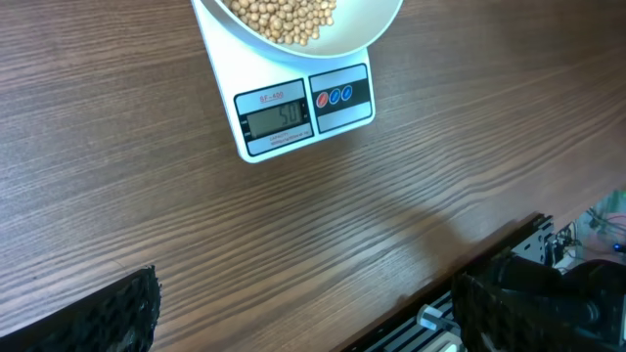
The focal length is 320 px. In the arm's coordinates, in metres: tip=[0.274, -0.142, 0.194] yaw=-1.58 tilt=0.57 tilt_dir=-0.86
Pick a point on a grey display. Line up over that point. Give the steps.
Grey display: at (279, 117)
Where the gripper would land: (210, 193)
Gap right in the picture ≈ 0.058 m
Gap up in the picture ≈ 0.069 m
Picture right, in the arm's axes = (cos(yaw), sin(yaw)) = (cos(-1.58), sin(-1.58)) = (-0.009, -1.000)
Picture up, in the arm's axes = (-sin(yaw), cos(yaw)) = (1.000, -0.009)
Move = gap right × picture right + gap up × picture up = 0.058 × (-0.009, -1.000) + 0.069 × (1.000, -0.009) = (0.068, -0.059) m
Target = tip + move = (0.274, -0.142) + (0.068, -0.059) = (0.342, -0.201) m
Length of the move = √(0.068² + (-0.059)²) = 0.090 m
Lined up already (within 0.02 m)? 0.090 ≥ 0.02, so no
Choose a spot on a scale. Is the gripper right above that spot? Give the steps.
Scale: at (298, 101)
Where the gripper would land: (210, 193)
Gap right in the picture ≈ 0.077 m
Gap up in the picture ≈ 0.085 m
Picture right, in the arm's axes = (cos(yaw), sin(yaw)) = (cos(-1.58), sin(-1.58)) = (-0.009, -1.000)
Picture up, in the arm's axes = (-sin(yaw), cos(yaw)) = (1.000, -0.009)
Move = gap right × picture right + gap up × picture up = 0.077 × (-0.009, -1.000) + 0.085 × (1.000, -0.009) = (0.084, -0.078) m
Target = tip + move = (0.274, -0.142) + (0.084, -0.078) = (0.358, -0.220) m
Length of the move = √(0.084² + (-0.078)²) = 0.115 m
Lined up (within 0.02 m)? 0.115 ≥ 0.02, so no
